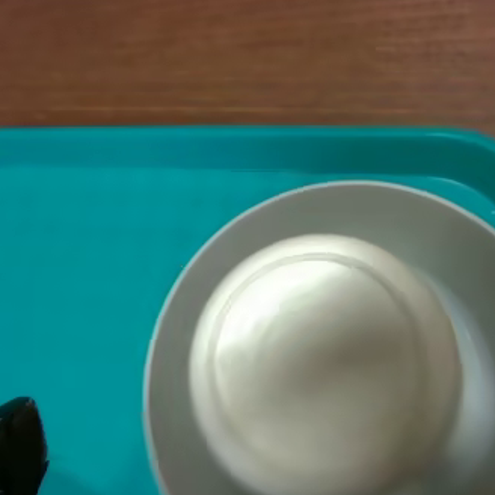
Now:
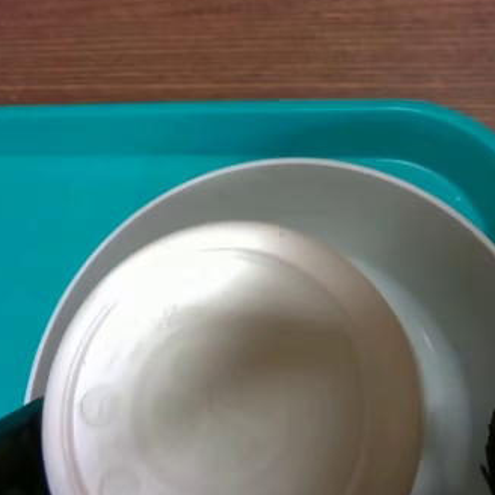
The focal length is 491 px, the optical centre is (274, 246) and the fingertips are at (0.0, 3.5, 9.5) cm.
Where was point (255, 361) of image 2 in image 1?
[342, 348]
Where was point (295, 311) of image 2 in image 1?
[373, 310]
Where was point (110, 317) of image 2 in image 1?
[234, 308]
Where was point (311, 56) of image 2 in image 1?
[366, 85]
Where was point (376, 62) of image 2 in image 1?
[423, 91]
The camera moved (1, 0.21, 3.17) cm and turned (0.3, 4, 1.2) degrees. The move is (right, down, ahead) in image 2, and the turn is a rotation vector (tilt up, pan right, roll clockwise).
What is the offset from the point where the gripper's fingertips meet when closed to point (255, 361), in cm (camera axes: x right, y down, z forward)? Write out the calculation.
Same point in image 1: (342, 348)
Lens distortion: small
Corrected for the turn = (342, 348) rotated by (-0.3, -4, -1.2) degrees = (310, 349)
Parallax in x = 310 - 255 = 55 px
Pixels from centre = 310 - 274 = 36 px
Depth = (focal length * move right - pixels from centre * move ahead) / parallax = (491 * 1 - 36 * 3.17) / 55 = (491 - 114.12) / 55 = 376.88 / 55 = 6.9 cm
Right of the camera = (x - centre x) * depth / focal length = (255 - 274) * 6.9 / 491 = -0.3 cm
Down from the camera = (y - centre y) * depth / focal length = (361 - 246) * 6.9 / 491 = 1.6 cm
Offset = (right, down, depth) - fingertips = (-0.3, 1.6, 6.9) - (0.0, 3.5, 9.5) = (-0.3, -1.9, -2.6) cm
Between the fingers? no
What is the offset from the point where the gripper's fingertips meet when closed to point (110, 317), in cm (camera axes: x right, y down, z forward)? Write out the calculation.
Same point in image 1: (234, 308)
Lens distortion: small
Corrected for the turn = (234, 308) rotated by (-0.3, -4, -1.2) degrees = (201, 312)
Parallax in x = 201 - 110 = 91 px
Pixels from centre = 201 - 274 = -73 px
Depth = (focal length * move right - pixels from centre * move ahead) / parallax = (491 * 1 - (-73) * 3.17) / 91 = (491 - (-231.41)) / 91 = 722.41 / 91 = 7.9 cm
Right of the camera = (x - centre x) * depth / focal length = (110 - 274) * 7.9 / 491 = -2.6 cm
Down from the camera = (y - centre y) * depth / focal length = (317 - 246) * 7.9 / 491 = 1.1 cm
Offset = (right, down, depth) - fingertips = (-2.6, 1.1, 7.9) - (0.0, 3.5, 9.5) = (-2.6, -2.4, -1.6) cm
Between the fingers? no
